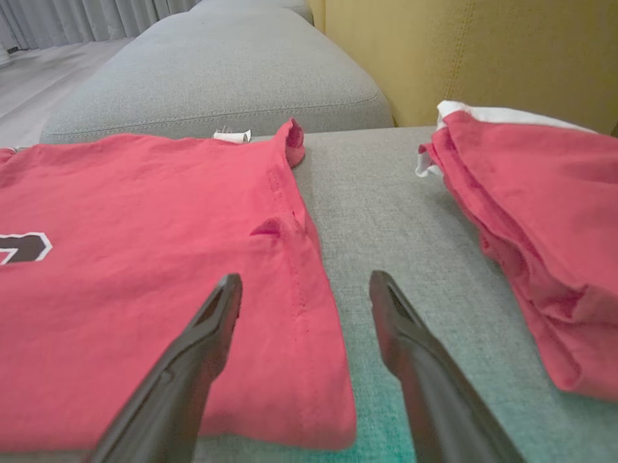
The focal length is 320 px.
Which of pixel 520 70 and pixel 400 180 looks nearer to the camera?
pixel 400 180

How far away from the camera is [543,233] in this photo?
0.125 m

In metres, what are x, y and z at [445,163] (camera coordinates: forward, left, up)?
(0.171, -0.072, 0.036)

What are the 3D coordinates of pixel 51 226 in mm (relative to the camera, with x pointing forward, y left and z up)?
(174, 146, 3)

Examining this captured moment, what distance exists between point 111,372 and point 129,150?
19.4 centimetres

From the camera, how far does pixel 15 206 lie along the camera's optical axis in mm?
193

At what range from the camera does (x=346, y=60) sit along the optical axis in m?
0.603

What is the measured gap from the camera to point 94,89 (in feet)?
1.614

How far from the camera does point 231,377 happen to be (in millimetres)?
102

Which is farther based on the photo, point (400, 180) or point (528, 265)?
point (400, 180)

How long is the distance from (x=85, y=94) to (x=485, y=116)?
21.77 inches

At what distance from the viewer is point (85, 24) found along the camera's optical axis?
286.5cm

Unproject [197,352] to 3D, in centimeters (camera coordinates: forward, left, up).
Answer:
(7.3, 2.6, -2.9)

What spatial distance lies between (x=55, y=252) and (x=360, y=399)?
16.3 centimetres

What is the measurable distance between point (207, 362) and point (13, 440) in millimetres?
75

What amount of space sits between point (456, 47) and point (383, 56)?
0.691ft

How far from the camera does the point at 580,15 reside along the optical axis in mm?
361

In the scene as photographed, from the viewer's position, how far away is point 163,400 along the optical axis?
0.060 m

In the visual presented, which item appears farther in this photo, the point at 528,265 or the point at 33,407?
the point at 528,265

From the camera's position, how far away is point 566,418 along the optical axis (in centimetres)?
10.3

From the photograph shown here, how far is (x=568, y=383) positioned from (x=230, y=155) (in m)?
0.236

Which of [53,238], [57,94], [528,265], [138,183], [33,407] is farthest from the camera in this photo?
[57,94]

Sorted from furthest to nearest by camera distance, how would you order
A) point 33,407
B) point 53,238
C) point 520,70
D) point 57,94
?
1. point 57,94
2. point 520,70
3. point 53,238
4. point 33,407
